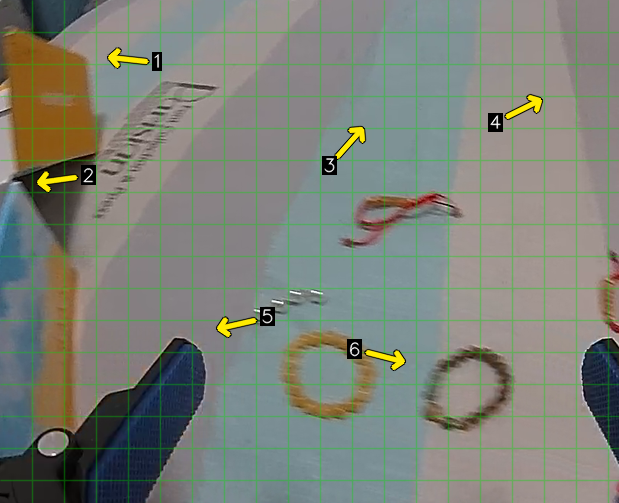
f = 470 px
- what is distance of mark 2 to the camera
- Mark 2 lies at roughly 51.0 cm from the camera.
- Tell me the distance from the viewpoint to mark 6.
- The camera sees mark 6 at a depth of 31.9 cm.
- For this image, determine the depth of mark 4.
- In this image, the depth of mark 4 is roughly 50.7 cm.
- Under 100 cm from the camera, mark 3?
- yes
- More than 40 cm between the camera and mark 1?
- yes
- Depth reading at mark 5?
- Mark 5 is at a depth of 35.9 cm.
